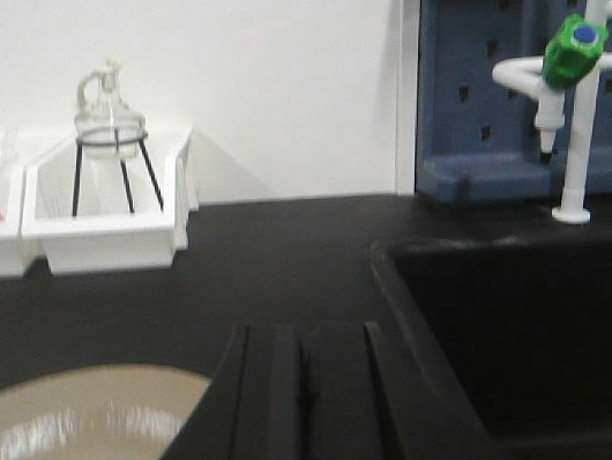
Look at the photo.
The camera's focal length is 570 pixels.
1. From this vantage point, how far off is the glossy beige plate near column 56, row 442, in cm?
It's about 33.0 centimetres away.
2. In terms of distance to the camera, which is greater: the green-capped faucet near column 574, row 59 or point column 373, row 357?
It would be the green-capped faucet near column 574, row 59.
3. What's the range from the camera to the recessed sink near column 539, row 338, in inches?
The camera is 27.4 inches from the recessed sink near column 539, row 338.
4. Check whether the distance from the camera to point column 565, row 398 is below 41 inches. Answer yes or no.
Yes.
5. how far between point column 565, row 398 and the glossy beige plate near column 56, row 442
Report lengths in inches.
Estimated: 24.4 inches.
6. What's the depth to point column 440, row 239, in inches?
About 26.3 inches from the camera.
